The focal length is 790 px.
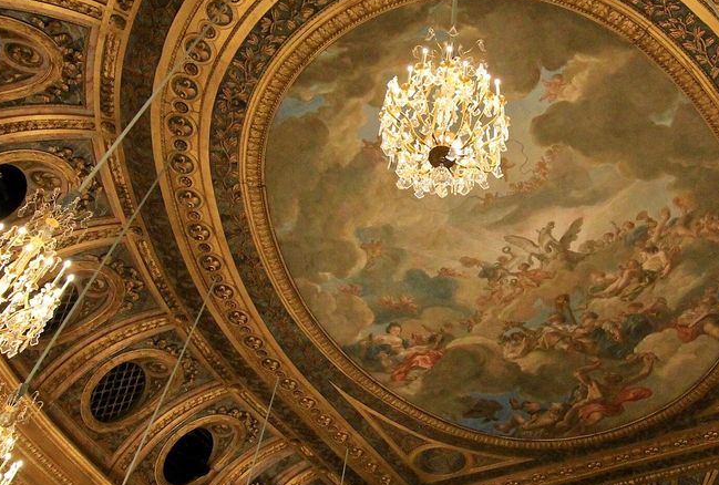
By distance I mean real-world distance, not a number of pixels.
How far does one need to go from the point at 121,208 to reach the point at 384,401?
5381mm

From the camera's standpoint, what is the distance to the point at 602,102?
33.2ft

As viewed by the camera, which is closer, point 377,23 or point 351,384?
point 377,23

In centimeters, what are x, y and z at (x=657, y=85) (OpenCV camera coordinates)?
(390, -206, 980)

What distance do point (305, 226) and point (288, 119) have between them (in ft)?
5.61

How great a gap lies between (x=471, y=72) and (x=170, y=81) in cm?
455

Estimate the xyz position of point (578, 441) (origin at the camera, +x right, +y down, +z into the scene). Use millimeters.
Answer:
(3874, 3516, 13550)

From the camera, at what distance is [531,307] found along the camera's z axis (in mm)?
12128

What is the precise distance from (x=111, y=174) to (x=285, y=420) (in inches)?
202

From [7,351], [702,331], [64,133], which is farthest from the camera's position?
[702,331]

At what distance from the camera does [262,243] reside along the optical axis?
38.5ft

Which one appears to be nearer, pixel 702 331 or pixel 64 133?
pixel 64 133

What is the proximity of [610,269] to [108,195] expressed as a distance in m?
7.11

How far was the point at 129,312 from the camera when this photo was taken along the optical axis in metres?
11.5

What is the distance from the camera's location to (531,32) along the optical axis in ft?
32.2

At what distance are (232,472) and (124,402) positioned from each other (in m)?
2.23

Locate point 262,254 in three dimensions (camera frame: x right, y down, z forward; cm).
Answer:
(-138, 16, 1183)

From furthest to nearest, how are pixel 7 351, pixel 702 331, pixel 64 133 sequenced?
pixel 702 331, pixel 64 133, pixel 7 351

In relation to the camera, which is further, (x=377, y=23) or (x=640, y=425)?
(x=640, y=425)

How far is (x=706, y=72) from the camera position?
372 inches

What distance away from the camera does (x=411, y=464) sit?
14.4m

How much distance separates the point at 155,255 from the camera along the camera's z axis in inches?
442

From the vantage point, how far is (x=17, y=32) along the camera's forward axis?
906 cm
